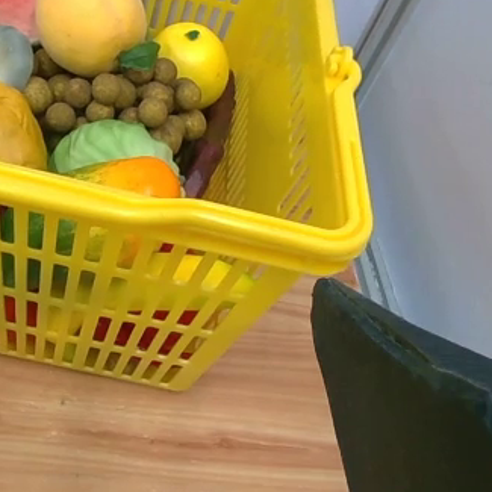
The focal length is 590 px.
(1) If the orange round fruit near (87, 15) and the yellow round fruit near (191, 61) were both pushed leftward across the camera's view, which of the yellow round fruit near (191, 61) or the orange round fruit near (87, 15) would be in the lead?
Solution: the orange round fruit
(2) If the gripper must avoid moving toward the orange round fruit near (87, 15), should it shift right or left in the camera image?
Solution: right
